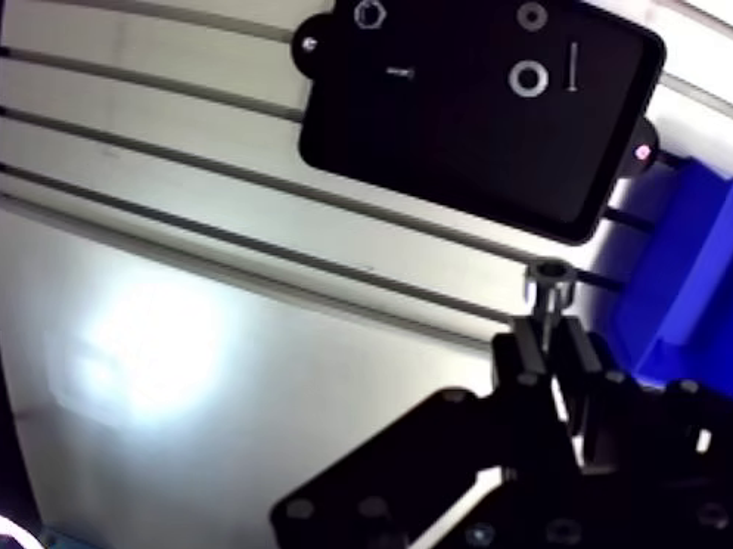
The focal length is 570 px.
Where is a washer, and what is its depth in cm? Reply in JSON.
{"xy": [528, 77], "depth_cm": 33.0}
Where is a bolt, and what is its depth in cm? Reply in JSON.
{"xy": [549, 281], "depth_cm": 16.1}
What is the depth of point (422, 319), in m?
0.42
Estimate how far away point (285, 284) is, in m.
0.41
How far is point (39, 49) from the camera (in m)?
0.32
